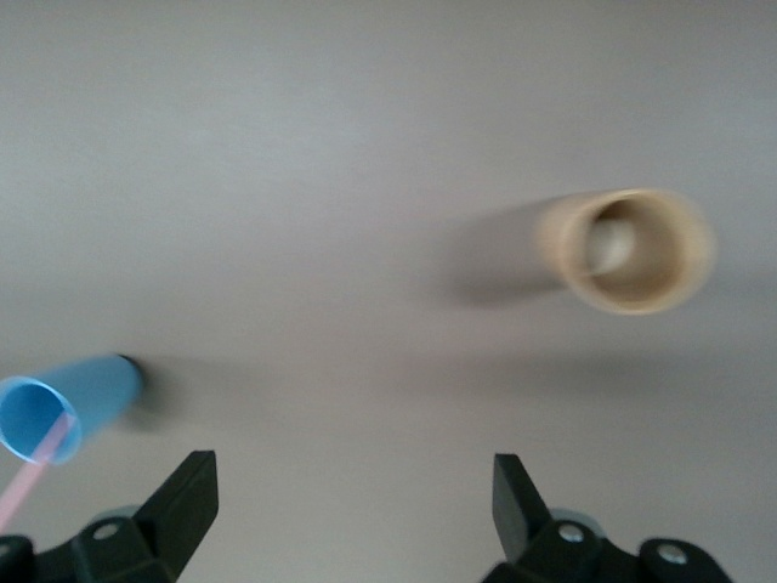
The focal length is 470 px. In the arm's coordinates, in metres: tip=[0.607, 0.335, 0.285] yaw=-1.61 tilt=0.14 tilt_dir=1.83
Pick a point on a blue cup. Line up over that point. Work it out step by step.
Blue cup: at (68, 400)
Going straight down, the gripper lands at: (418, 308)
Error right in the image ≈ -0.291 m
Error up in the image ≈ -0.064 m
Image right, in the arm's axes = (cos(yaw), sin(yaw)) = (cos(-1.61), sin(-1.61)) = (-0.039, -0.999)
Image up, in the arm's axes = (-sin(yaw), cos(yaw)) = (0.999, -0.039)
Move = error right · image right + error up · image up = -0.291 · (-0.039, -0.999) + (-0.064) · (0.999, -0.039) = (-0.053, 0.293) m
Goal = tip + move = (0.607, 0.335) + (-0.053, 0.293) = (0.554, 0.628) m
Length of the move = √((-0.053)² + 0.293²) = 0.298 m
Lined up to begin with (within 0.02 m)? 0.298 ≥ 0.02, so no
